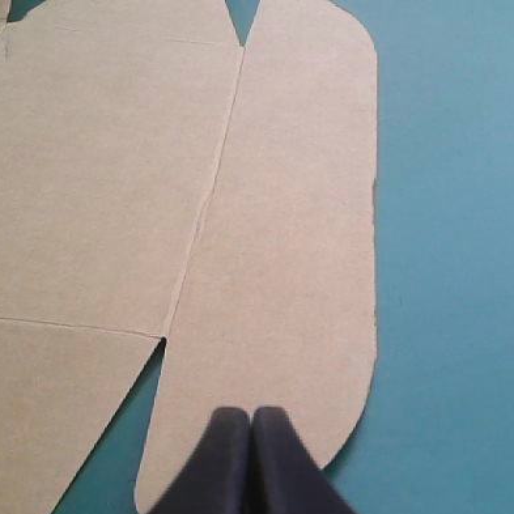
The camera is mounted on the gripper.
To line up with the brown cut-board box located at (102, 179), the gripper must shift left.
